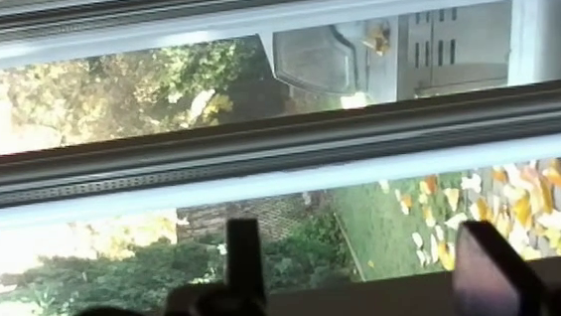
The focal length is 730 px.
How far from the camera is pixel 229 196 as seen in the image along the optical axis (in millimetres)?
399

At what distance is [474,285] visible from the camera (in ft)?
0.52

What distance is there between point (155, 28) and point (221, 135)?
0.39 m

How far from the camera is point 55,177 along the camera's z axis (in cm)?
38.5

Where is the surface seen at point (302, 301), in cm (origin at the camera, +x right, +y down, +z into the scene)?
(0.7, 4.9, 24.9)

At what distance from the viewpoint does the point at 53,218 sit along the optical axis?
39.0 centimetres

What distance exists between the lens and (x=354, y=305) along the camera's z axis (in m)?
0.24

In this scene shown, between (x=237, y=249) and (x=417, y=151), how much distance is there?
269 mm

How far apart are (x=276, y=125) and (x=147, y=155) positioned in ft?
0.24

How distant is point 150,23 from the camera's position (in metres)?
0.76

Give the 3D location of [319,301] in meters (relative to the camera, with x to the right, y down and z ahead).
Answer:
(0.013, 0.049, 0.248)

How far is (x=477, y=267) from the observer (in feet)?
0.52

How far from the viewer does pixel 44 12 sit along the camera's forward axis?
761mm

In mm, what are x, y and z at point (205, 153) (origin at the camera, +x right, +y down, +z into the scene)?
(-41, -2, 390)

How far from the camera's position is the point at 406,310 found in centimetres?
23.9
